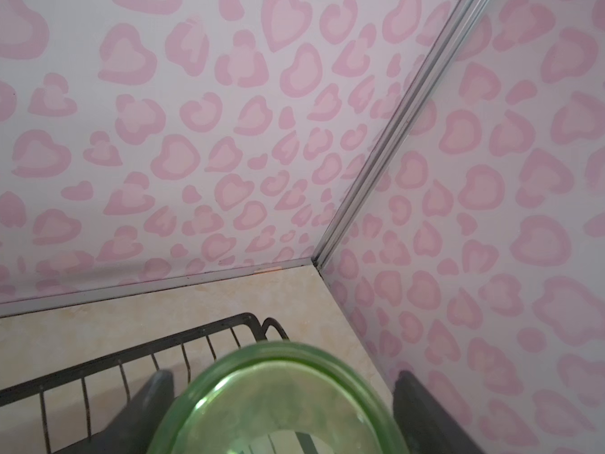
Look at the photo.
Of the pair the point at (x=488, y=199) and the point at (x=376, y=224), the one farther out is the point at (x=376, y=224).
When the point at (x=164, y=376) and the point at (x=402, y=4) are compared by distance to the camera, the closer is the point at (x=164, y=376).
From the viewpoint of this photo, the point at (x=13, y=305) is 43.6 cm away.
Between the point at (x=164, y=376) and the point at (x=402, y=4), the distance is 54.4 cm.
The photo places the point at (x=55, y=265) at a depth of 44.4 cm.
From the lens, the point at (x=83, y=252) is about 45.6 cm away.
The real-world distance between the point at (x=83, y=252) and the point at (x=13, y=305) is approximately 12.4 cm.
